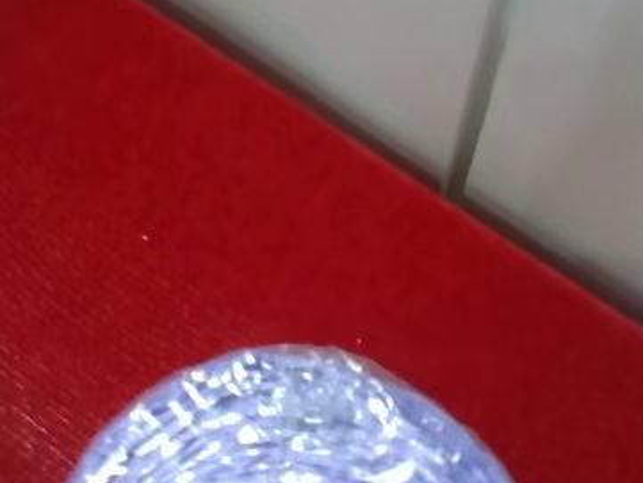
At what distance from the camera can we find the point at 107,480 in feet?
0.430

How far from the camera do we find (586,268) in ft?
0.946

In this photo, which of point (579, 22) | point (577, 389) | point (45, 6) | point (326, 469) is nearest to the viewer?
point (326, 469)

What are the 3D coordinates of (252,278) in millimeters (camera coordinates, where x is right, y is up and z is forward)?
(-17, -9, 272)

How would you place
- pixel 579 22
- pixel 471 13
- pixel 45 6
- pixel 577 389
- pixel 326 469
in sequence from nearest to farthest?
pixel 326 469
pixel 579 22
pixel 471 13
pixel 577 389
pixel 45 6

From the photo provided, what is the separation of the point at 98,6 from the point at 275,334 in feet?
0.361

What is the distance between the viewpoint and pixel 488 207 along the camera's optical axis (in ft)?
0.970

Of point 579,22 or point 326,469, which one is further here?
point 579,22

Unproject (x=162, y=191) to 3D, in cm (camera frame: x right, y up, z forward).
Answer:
(-4.1, 1.3, 28.1)

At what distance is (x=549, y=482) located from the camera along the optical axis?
10.09 inches

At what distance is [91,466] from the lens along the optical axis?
132 mm

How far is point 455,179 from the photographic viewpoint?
29.6 cm

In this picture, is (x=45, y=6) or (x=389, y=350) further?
(x=45, y=6)

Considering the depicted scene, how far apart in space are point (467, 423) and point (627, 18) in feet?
0.340

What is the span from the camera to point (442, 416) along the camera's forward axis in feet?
0.442

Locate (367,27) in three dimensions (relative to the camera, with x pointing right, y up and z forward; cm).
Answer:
(1.2, 5.4, 27.1)

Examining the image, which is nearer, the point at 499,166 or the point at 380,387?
the point at 380,387

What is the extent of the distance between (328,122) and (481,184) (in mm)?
45

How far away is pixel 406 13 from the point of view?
0.256 meters

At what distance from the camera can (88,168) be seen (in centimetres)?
28.3

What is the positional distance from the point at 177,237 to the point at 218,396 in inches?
5.68

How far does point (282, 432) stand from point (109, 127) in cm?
17.3

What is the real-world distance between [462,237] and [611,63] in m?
0.071
